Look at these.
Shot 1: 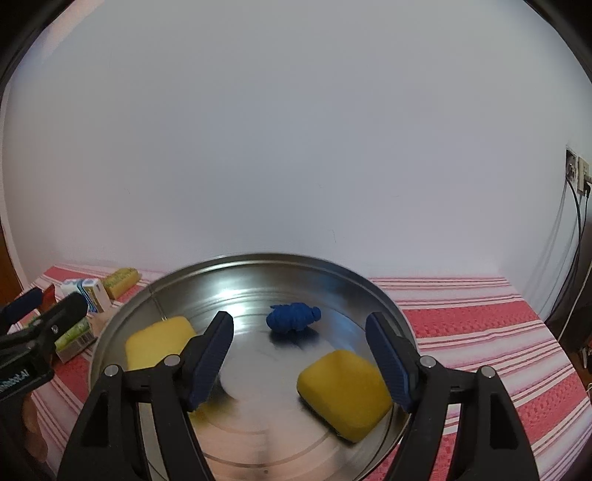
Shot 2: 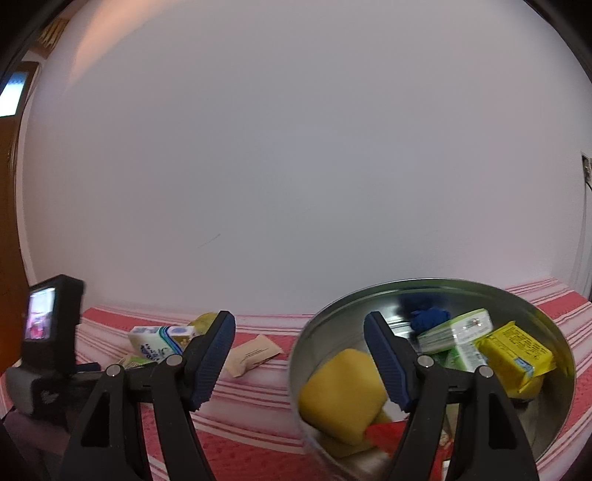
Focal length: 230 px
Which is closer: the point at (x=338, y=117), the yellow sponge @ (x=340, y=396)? the yellow sponge @ (x=340, y=396)
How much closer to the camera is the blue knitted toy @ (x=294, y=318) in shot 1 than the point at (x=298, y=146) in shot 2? 83 mm
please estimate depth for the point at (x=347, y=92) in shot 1 ~235 mm
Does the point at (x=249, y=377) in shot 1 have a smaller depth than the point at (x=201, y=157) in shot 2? yes
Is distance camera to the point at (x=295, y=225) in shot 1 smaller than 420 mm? yes
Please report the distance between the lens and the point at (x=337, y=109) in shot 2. ~282 mm
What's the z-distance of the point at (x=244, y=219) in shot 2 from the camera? ~347 mm
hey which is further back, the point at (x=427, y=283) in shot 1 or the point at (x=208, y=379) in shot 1 the point at (x=427, y=283) in shot 1
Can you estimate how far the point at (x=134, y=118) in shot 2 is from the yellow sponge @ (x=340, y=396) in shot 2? ~565 mm
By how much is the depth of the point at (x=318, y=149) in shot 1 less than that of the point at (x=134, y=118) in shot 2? 48 mm
